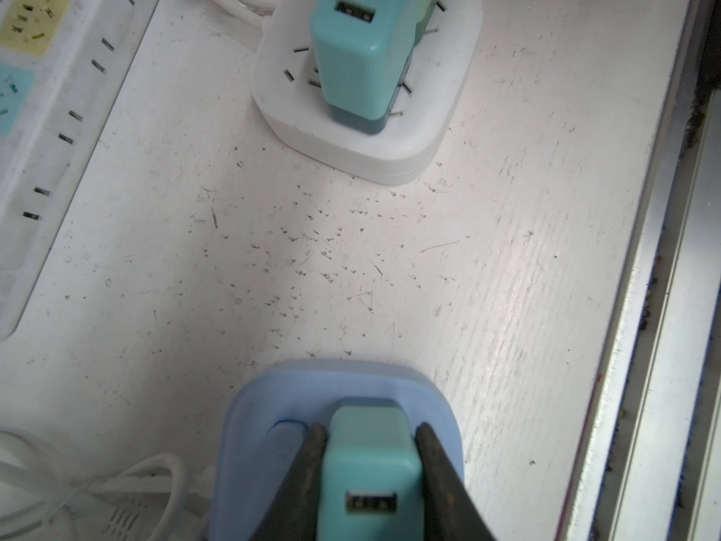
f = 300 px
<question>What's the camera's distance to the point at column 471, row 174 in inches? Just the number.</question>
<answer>6.2</answer>
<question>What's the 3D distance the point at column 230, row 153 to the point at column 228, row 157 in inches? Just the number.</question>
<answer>0.1</answer>
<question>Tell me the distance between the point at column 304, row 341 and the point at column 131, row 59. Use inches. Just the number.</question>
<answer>7.6</answer>
